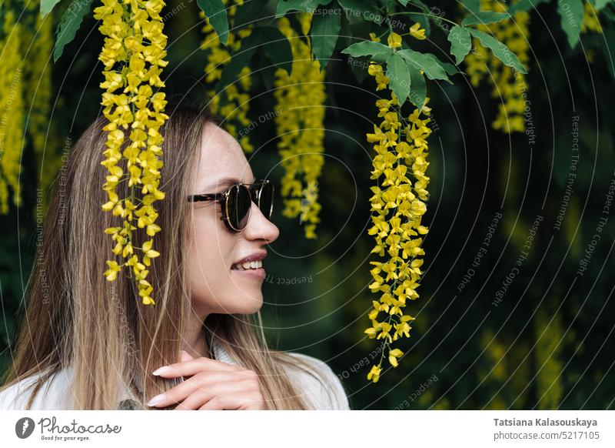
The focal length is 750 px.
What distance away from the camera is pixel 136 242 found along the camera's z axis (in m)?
1.79

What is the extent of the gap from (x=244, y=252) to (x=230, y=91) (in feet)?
2.07

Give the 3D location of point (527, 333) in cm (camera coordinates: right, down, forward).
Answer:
(102, 51, 347)

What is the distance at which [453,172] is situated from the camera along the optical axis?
3707 millimetres

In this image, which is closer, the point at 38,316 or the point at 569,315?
the point at 38,316

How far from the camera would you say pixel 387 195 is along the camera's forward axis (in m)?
1.62

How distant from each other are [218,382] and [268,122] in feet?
5.22

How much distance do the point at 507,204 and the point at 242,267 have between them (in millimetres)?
1932

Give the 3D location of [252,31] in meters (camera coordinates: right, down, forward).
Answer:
(-0.15, -0.52, 2.03)

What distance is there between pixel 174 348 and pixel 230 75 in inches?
30.0

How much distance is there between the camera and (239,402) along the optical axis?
1.82 metres

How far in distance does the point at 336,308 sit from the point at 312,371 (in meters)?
1.83

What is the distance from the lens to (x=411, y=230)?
1.64 m

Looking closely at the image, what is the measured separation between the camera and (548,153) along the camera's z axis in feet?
10.3

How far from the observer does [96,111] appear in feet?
9.44

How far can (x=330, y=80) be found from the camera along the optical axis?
280cm

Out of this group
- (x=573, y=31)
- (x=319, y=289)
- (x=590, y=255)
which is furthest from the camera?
(x=319, y=289)

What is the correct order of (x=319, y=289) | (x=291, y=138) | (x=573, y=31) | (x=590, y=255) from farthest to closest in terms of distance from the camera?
(x=319, y=289) > (x=590, y=255) > (x=291, y=138) > (x=573, y=31)

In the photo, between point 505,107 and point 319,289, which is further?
point 319,289

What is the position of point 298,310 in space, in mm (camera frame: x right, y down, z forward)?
(-49, 475, 4105)

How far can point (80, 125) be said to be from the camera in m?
2.91

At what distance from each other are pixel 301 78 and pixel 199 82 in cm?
46

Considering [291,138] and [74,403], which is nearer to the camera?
[74,403]
